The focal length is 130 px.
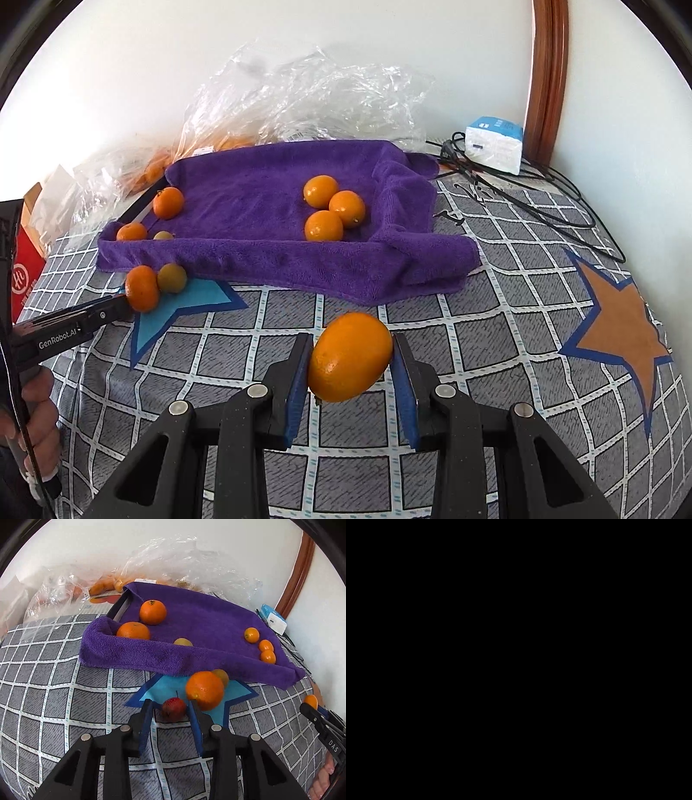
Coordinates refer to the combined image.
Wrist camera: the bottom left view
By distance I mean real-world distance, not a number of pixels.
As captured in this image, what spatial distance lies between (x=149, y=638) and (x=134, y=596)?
12.3cm

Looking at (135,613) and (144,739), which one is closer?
(144,739)

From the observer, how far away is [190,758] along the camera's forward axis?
9.8cm

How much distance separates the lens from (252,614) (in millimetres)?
290

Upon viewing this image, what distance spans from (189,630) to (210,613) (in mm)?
111

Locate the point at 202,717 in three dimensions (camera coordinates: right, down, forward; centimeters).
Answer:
(2.3, 3.5, 8.9)

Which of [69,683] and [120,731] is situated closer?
[120,731]

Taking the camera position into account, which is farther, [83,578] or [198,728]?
[83,578]

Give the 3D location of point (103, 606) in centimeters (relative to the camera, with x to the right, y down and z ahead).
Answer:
(-13.9, -12.8, 22.6)

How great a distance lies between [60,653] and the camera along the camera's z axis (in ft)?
0.438

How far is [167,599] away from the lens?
0.852 ft

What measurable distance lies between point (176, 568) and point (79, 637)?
1.029 feet

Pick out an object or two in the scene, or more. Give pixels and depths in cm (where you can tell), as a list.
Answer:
- small red fruit [173,709]: 11.1 cm
- yellowish fruit [183,642]
- yellow-green fruit [221,676]

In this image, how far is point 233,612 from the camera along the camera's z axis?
28.9 cm

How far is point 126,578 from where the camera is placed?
0.268 metres

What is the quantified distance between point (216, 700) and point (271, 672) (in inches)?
4.84

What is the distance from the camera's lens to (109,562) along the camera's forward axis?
26.9cm

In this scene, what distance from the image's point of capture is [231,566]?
324 millimetres
